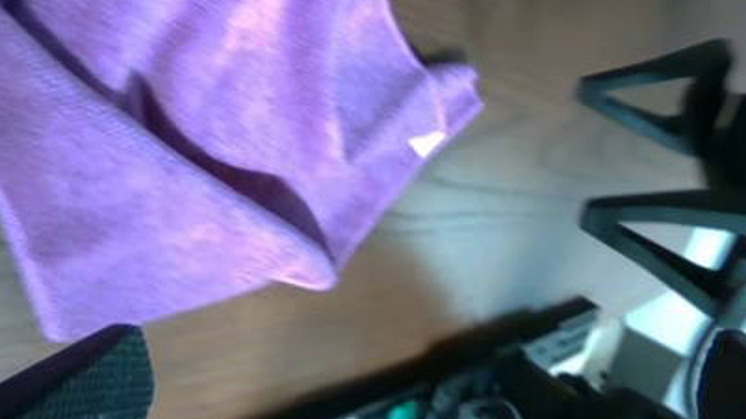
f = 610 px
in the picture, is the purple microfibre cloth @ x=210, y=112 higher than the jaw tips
yes
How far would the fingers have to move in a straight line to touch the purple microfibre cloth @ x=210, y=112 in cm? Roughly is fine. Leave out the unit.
16
